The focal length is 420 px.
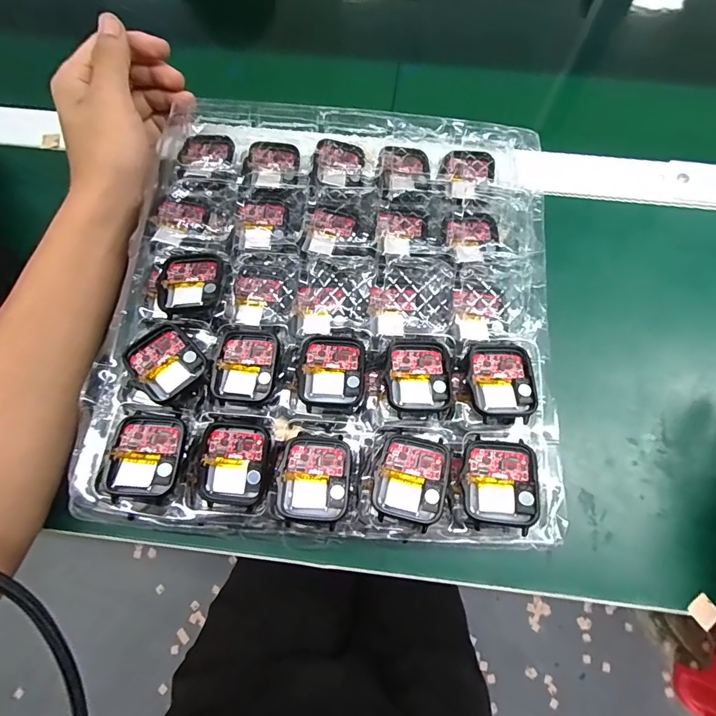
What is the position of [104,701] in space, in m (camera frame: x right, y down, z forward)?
(-0.472, 0.640, 0.778)

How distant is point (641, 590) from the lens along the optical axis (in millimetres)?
259

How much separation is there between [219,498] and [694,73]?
2.06m

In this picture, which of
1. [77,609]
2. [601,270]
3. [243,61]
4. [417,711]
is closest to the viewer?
[601,270]

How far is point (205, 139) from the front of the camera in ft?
1.02

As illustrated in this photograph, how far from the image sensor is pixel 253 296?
0.27 metres

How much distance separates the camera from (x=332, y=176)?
11.82 inches

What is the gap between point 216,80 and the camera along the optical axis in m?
1.00

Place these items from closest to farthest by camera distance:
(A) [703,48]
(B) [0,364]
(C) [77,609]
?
1. (B) [0,364]
2. (C) [77,609]
3. (A) [703,48]

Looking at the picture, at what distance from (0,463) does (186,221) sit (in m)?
0.18

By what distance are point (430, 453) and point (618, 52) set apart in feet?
6.71

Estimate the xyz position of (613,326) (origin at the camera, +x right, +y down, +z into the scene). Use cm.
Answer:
(19.2, -2.4, 31.3)

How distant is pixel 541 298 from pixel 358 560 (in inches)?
7.98

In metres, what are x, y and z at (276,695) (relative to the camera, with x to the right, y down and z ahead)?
(-0.075, 0.310, 0.384)

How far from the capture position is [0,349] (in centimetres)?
25.8

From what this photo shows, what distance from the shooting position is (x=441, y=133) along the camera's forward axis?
307 millimetres

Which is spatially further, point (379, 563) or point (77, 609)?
point (77, 609)

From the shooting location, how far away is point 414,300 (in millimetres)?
267

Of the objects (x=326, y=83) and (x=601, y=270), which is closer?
(x=601, y=270)

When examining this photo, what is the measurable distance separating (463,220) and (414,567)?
0.23m

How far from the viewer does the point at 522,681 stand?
0.84m

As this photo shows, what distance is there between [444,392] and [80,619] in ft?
3.17
